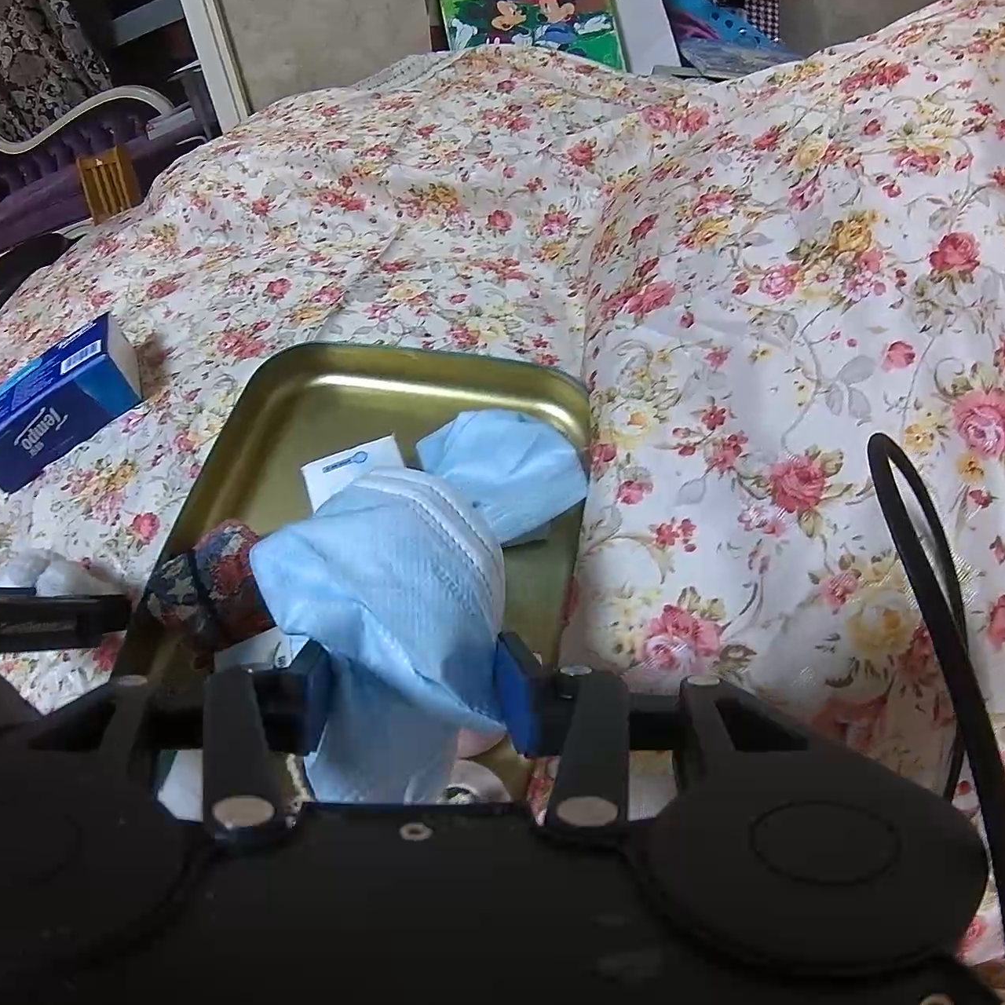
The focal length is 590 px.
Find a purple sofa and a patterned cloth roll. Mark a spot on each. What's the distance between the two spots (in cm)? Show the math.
Purple sofa: pixel (12, 197), depth ≈ 149.6 cm
Patterned cloth roll: pixel (216, 582), depth ≈ 25.6 cm
Offset in the image plane ≈ 178.1 cm
Depth offset = 149.6 - 25.6 = 124.0 cm
Total distance = √(offset in the image plane² + depth offset²) = √(178.1² + 124.0²) = 217.0 cm
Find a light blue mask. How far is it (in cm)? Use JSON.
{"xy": [506, 472], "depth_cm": 26.6}
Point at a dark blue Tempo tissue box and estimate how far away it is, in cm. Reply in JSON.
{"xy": [50, 407], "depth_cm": 39.8}
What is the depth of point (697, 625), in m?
0.183
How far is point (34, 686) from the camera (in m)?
0.299
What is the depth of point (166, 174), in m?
0.662
